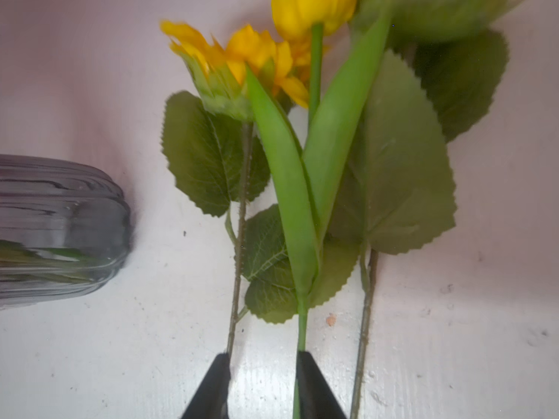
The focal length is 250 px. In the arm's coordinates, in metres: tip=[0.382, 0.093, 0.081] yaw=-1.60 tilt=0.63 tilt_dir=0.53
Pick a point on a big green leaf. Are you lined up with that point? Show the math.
Big green leaf: at (200, 135)
Spot straight below the gripper: (305, 314)
Error right in the picture ~ -0.055 m
Error up in the picture ~ 0.102 m
Picture right, in the arm's axes = (cos(yaw), sin(yaw)) = (cos(-1.60), sin(-1.60)) = (-0.029, -1.000)
Picture up, in the arm's axes = (-sin(yaw), cos(yaw)) = (1.000, -0.029)
Move = error right * picture right + error up * picture up = -0.055 * (-0.029, -1.000) + 0.102 * (1.000, -0.029) = (0.104, 0.052) m
Target = tip + move = (0.382, 0.093) + (0.104, 0.052) = (0.486, 0.145) m
Distance to move = sqrt(0.104**2 + 0.052**2) = 0.116 m
Lined up (within 0.02 m)? 0.116 >= 0.02, so no
